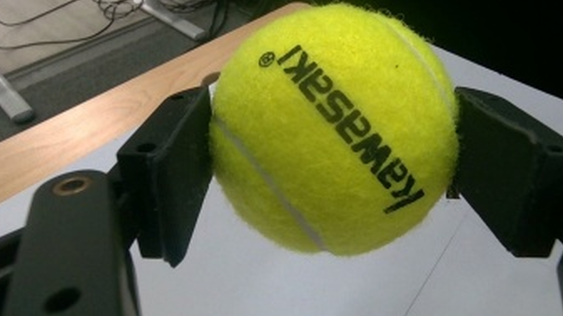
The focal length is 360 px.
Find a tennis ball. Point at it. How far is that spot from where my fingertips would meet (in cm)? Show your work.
Where the fingertips would meet: pixel (322, 128), depth: about 10.8 cm
Tennis ball: pixel (333, 137), depth: about 8.8 cm
Ahead = object depth - fingertip depth = 8.8 - 10.8 = -2.0 cm
Right of the fingertips: about 0.2 cm
Down from the fingertips: about 0.3 cm
Total distance = sqrt(ahead^2 + right^2 + down^2) = sqrt((-2.0)^2 + 0.2^2 + 0.3^2) = 2.0 cm
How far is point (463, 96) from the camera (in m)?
0.10
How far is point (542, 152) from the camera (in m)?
0.07
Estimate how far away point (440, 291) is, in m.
0.27
